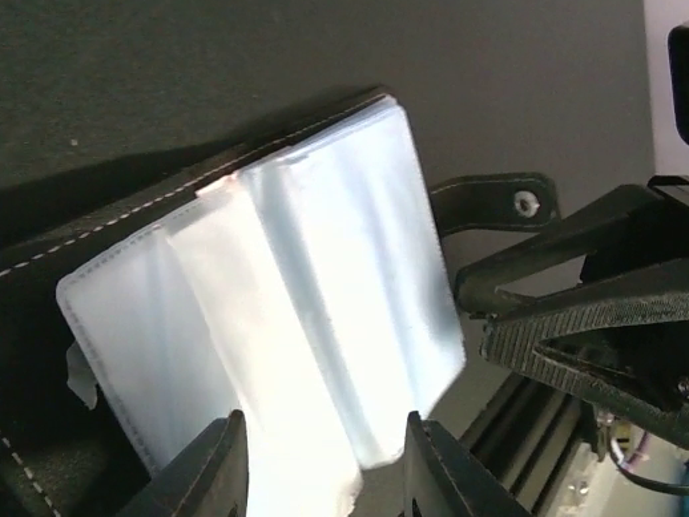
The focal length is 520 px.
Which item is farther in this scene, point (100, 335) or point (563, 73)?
point (563, 73)

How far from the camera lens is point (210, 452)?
7.5 cm

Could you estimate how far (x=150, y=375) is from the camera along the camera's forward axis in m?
0.100

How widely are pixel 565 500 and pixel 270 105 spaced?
30.2cm

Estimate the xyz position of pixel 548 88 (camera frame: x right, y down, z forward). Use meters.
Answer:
(0.121, -0.101, 0.316)

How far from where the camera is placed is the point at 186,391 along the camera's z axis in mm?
106

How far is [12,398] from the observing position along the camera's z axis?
0.092 metres

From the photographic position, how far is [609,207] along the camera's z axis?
190 millimetres

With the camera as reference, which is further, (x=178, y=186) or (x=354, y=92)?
(x=354, y=92)

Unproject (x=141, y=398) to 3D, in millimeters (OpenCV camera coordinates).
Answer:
(-39, 27, 99)

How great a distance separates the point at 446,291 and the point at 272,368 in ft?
0.256

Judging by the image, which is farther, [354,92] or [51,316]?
[354,92]

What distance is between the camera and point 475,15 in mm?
241

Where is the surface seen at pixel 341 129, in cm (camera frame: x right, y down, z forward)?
(-0.1, -3.5, 14.3)

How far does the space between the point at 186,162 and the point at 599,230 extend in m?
0.143

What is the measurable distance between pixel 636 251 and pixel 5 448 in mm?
198

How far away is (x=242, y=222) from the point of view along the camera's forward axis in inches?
4.73

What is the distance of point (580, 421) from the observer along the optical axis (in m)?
0.352

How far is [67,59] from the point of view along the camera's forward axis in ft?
0.331

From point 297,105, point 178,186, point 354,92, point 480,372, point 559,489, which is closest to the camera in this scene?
point 178,186

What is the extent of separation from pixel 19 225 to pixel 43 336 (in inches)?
0.84

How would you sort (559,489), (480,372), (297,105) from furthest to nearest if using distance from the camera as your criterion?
(559,489) → (480,372) → (297,105)

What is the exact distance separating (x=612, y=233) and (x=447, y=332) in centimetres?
6.9
